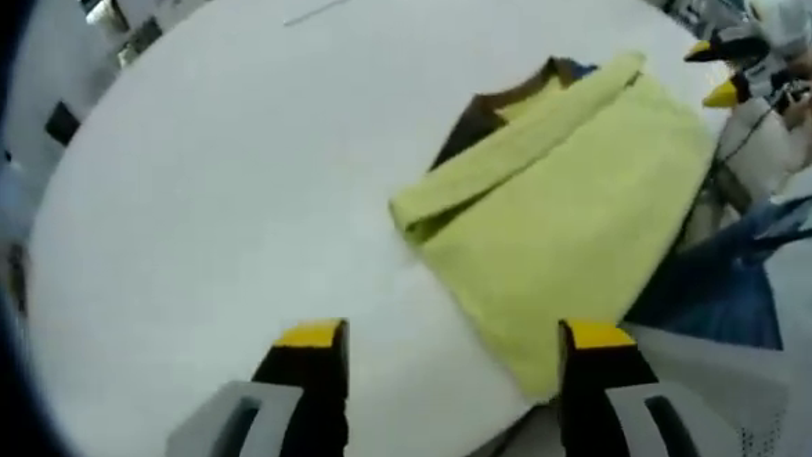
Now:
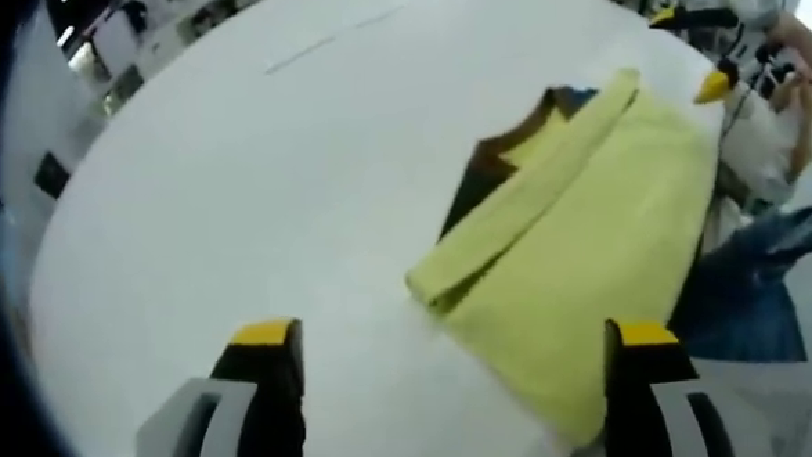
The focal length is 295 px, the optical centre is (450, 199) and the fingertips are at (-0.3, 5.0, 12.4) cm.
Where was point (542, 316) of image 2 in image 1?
[514, 259]
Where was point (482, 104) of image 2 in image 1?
[485, 65]
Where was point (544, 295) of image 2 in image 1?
[517, 240]
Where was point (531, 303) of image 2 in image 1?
[504, 245]
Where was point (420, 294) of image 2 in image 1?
[398, 220]
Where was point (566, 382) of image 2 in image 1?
[530, 331]
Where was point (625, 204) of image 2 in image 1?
[611, 171]
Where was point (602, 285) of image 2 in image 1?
[578, 244]
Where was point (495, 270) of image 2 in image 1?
[474, 210]
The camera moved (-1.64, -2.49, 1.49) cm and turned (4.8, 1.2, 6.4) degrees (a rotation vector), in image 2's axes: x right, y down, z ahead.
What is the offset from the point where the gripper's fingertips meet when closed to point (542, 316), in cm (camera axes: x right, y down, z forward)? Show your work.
Same point in image 1: (514, 259)
Lens distortion: too large to triangulate
Depth ≈ 17.7 cm
Right of the camera ≈ 6.1 cm
Down from the camera ≈ 7.7 cm
From the fingertips = (right, down, depth) - fingertips = (6.1, 7.7, 17.7) - (-0.3, 5.0, 12.4) = (6.4, 2.7, 5.3) cm
Between the fingers? no
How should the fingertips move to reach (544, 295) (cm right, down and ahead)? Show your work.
Same point in image 1: (517, 240)
Lens distortion: too large to triangulate
Depth ≈ 18.5 cm
Right of the camera ≈ 6.3 cm
Down from the camera ≈ 6.5 cm
From the fingertips = (right, down, depth) - fingertips = (6.3, 6.5, 18.5) - (-0.3, 5.0, 12.4) = (6.6, 1.5, 6.1) cm
Between the fingers? no
